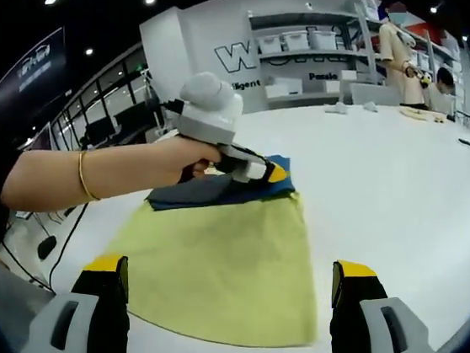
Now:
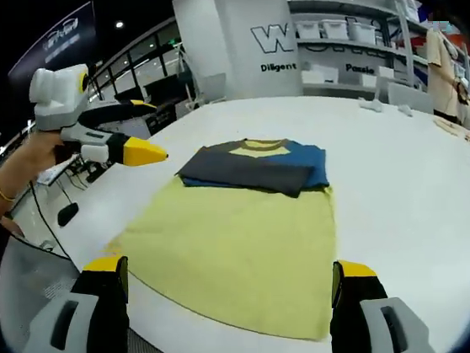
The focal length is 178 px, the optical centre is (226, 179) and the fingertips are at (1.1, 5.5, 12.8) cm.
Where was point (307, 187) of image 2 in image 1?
[273, 195]
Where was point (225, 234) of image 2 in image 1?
[196, 252]
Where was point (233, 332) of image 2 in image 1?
[217, 348]
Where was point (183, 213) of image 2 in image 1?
[154, 236]
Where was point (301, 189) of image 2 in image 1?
[268, 199]
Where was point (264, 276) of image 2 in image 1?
[238, 289]
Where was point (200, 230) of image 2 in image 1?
[171, 251]
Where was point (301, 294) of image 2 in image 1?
[278, 303]
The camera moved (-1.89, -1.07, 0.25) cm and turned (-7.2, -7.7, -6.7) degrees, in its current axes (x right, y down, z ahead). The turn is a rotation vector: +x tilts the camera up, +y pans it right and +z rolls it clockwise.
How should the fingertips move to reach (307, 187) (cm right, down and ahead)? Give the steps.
Match in image 1: (273, 195)
Lens distortion: small
Corrected for the turn = (273, 195) rotated by (7.2, 7.7, 6.7) degrees = (298, 180)
Parallax in x = 298 − 307 = -9 px, too small to triangulate
Estimated depth ≈ 29.4 cm
Right of the camera ≈ 14.2 cm
Down from the camera ≈ 1.3 cm
From the fingertips = (right, down, depth) − fingertips = (14.2, 1.3, 29.4) − (1.1, 5.5, 12.8) = (13.1, -4.2, 16.6) cm
If I closed now, would that point be between the fingertips? no
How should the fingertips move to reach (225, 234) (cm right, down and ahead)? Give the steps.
Match in image 1: (196, 252)
Lens distortion: too large to triangulate
Estimated depth ≈ 25.7 cm
Right of the camera ≈ -0.2 cm
Down from the camera ≈ 8.2 cm
From the fingertips = (right, down, depth) − fingertips = (-0.2, 8.2, 25.7) − (1.1, 5.5, 12.8) = (-1.3, 2.7, 12.9) cm
If I closed now, would that point be between the fingertips? no
